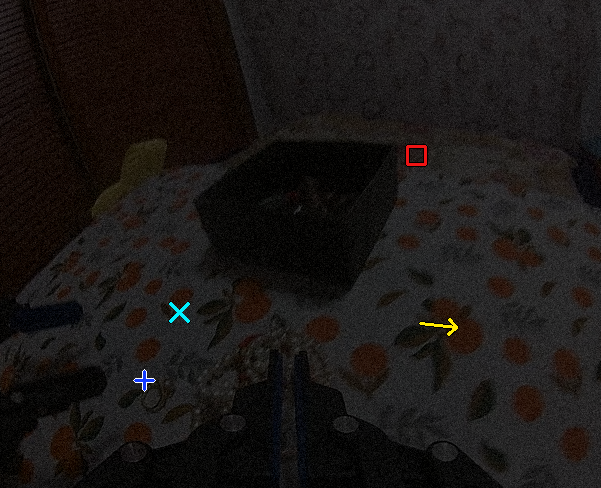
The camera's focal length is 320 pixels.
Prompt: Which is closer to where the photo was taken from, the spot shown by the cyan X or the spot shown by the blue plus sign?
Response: The spot shown by the blue plus sign is closer to the camera.

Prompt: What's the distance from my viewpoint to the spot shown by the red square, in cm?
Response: That's 105.9 cm.

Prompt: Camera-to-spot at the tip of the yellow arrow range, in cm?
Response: Somewhere near 17.2 cm.

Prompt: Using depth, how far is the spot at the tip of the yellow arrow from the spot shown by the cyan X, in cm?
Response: That's roughly 19.5 cm.

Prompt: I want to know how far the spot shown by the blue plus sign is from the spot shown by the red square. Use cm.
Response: approx 110.1 cm

